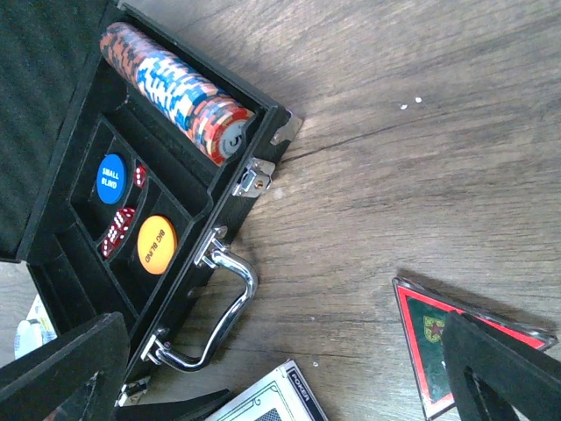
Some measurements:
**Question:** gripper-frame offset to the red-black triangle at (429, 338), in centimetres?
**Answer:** Right: 7.0 cm, down: 5.2 cm, forward: 5.0 cm.

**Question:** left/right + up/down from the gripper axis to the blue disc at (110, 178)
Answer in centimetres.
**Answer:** Left: 16.7 cm, down: 3.9 cm.

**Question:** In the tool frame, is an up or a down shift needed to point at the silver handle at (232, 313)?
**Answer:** Down.

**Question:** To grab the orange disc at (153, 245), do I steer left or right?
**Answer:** Left.

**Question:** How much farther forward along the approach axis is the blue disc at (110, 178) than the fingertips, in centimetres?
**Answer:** About 23.5 cm.

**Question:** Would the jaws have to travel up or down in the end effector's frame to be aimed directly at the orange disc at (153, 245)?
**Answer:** Down.

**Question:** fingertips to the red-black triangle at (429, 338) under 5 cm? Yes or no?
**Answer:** No.

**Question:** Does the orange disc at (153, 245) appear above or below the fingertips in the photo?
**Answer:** Above.

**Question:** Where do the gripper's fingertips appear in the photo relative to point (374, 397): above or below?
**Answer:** Above.

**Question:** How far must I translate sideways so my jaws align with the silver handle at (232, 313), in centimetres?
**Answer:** Left: 3.5 cm.

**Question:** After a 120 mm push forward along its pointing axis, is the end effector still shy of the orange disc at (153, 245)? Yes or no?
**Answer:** Yes.

